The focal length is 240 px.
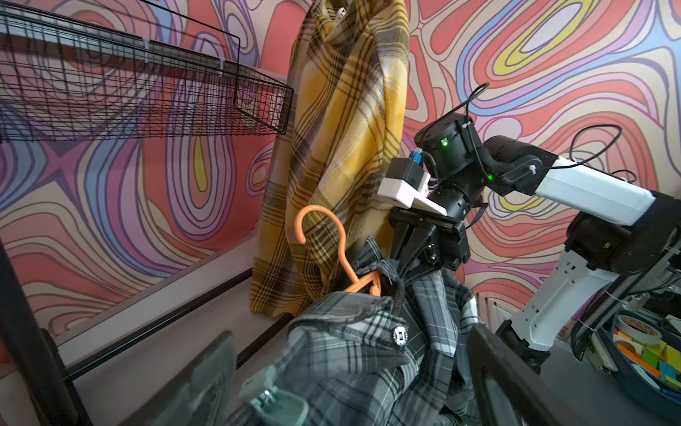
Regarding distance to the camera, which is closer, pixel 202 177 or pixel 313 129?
pixel 313 129

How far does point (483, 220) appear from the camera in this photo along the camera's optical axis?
2.476ft

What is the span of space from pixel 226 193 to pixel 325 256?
17.32 inches

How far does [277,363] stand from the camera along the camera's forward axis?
0.537 ft

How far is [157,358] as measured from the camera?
1.367ft

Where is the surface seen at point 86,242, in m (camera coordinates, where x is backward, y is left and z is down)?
(-0.420, 0.452, 0.055)

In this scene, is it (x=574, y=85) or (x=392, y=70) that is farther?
(x=574, y=85)

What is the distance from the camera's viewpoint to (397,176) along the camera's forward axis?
0.854 ft

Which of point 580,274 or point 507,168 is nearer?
point 507,168

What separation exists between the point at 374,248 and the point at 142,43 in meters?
0.437

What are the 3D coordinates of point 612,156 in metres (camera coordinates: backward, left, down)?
(-0.597, -0.680, -0.125)

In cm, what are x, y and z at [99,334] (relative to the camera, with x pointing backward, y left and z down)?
(-43.0, 43.8, 21.0)

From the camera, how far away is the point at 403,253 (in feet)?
0.997

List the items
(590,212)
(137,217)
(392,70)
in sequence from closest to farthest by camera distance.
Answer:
(392,70) < (590,212) < (137,217)

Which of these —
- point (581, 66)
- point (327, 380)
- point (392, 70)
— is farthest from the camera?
point (581, 66)

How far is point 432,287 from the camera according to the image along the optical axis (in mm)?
297

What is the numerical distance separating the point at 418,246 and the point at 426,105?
0.590 metres

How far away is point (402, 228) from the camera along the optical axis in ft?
1.032

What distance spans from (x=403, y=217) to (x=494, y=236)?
1.956ft

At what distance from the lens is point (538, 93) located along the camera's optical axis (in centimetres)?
62.1

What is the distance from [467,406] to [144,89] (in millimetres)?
650

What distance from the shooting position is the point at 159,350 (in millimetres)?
429

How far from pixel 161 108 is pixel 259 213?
1.362 feet
